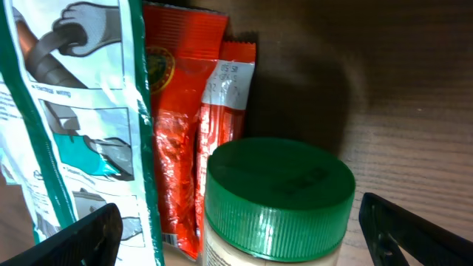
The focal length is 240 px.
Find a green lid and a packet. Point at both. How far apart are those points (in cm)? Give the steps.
Green lid: pixel (279, 195), depth: about 8.8 cm
Packet: pixel (76, 117), depth: about 11.8 cm
Offset in the image plane: about 10.0 cm
Depth offset = 11.8 - 8.8 = 3.0 cm
Distance = sqrt(offset in the image plane^2 + depth offset^2) = sqrt(10.0^2 + 3.0^2) = 10.4 cm
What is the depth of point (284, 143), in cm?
12.5
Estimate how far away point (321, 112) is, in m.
0.13
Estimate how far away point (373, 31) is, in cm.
10.9
